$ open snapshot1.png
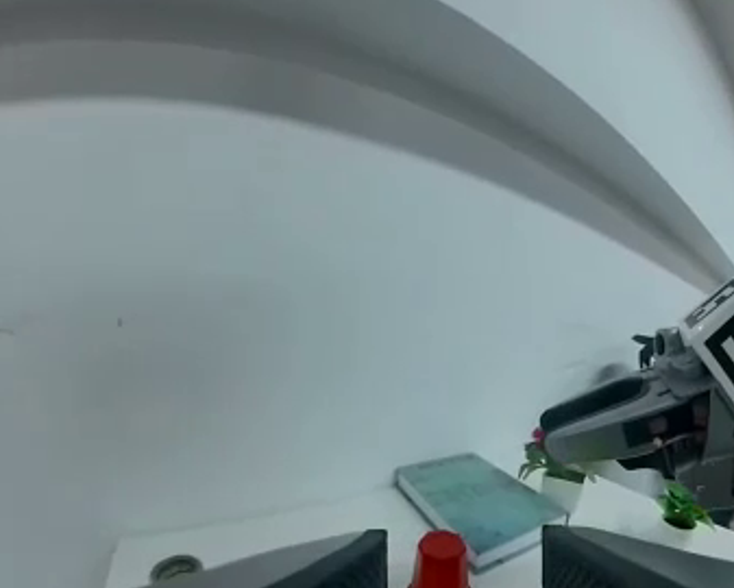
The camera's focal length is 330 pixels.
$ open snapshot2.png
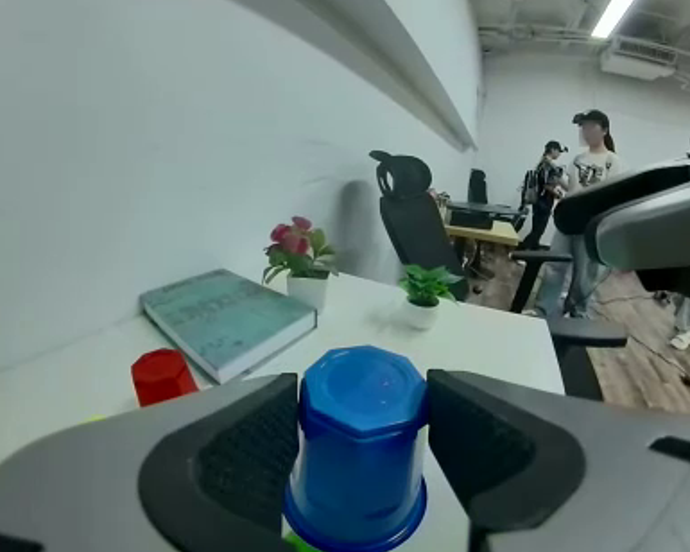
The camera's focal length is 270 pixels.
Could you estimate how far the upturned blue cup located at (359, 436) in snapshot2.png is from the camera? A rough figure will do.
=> Roughly 8 cm.
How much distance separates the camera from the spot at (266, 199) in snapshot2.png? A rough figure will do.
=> Roughly 59 cm.
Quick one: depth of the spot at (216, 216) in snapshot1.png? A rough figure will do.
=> Roughly 44 cm.
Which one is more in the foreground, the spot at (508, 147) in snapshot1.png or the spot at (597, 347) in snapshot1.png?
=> The spot at (508, 147) in snapshot1.png.
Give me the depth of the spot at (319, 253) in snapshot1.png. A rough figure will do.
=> Roughly 49 cm.
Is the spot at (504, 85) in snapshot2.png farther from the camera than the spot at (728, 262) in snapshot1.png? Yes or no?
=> Yes.
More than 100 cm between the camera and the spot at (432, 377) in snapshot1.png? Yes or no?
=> No.
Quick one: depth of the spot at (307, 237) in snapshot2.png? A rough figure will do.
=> Roughly 39 cm.
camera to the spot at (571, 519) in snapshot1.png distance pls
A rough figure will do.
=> Roughly 35 cm.
